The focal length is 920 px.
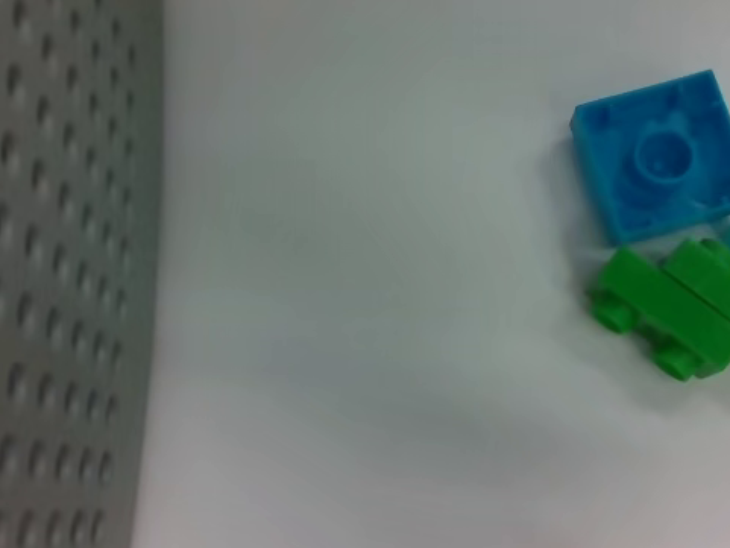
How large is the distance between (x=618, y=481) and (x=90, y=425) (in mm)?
109

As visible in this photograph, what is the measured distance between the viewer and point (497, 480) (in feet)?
0.651

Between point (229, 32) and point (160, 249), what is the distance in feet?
0.187

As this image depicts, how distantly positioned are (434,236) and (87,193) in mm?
84

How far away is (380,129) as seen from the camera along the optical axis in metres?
0.219

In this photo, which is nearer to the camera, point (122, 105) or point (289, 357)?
point (122, 105)

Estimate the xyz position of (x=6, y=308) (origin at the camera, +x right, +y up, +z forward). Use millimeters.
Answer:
(-49, -5, 126)

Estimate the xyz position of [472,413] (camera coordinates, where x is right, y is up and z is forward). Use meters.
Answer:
(0.023, -0.030, 0.202)

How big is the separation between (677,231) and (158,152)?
4.61 inches

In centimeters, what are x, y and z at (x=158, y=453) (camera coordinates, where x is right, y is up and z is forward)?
(-4.5, -3.9, 20.2)

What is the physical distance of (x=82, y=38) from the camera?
15.7 centimetres

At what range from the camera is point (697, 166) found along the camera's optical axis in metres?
0.203

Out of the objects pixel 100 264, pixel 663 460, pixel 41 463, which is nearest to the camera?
pixel 41 463

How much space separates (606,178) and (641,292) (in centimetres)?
2.7

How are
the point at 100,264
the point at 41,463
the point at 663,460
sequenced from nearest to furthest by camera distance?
the point at 41,463
the point at 100,264
the point at 663,460

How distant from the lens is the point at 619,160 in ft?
0.674

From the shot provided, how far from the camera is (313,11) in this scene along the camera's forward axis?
228 mm

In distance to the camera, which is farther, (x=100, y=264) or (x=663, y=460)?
(x=663, y=460)

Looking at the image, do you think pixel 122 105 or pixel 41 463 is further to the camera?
pixel 122 105

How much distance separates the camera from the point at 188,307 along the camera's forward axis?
21.0cm

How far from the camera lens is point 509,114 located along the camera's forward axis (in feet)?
0.719

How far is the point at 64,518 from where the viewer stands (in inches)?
5.84

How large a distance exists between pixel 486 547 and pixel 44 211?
0.115 m
